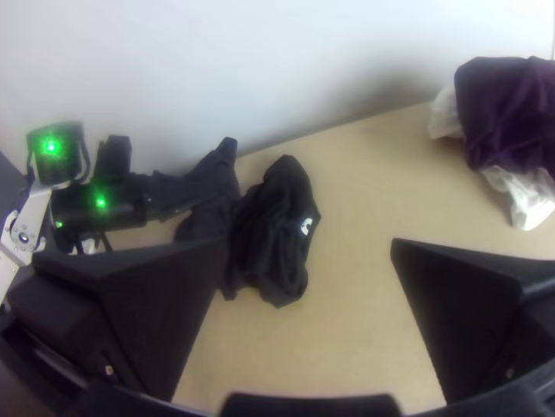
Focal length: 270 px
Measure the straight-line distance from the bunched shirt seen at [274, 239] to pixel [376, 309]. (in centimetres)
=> 17.7 cm
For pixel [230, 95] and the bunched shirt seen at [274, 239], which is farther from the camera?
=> pixel [230, 95]
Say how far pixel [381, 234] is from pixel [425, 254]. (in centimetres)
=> 30.4 cm
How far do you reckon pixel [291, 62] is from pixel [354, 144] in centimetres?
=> 24.0 cm
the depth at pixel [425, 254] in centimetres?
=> 7.7 cm
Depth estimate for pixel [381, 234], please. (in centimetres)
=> 36.2 cm
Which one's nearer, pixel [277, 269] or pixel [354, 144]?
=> pixel [277, 269]
